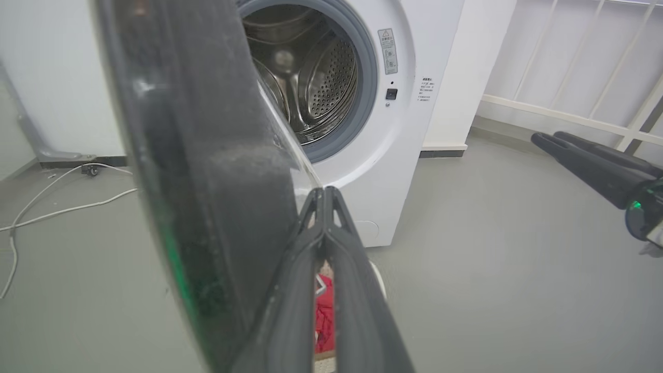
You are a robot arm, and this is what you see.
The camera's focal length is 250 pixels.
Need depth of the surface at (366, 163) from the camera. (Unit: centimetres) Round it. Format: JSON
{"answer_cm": 60}

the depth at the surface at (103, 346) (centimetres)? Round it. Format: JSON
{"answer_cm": 52}

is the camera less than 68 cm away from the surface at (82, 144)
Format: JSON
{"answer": false}

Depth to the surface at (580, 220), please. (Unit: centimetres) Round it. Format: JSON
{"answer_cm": 99}

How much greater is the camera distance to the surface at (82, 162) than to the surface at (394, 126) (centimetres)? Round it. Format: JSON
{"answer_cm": 45}

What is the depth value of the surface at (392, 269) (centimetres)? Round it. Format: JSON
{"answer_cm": 75}

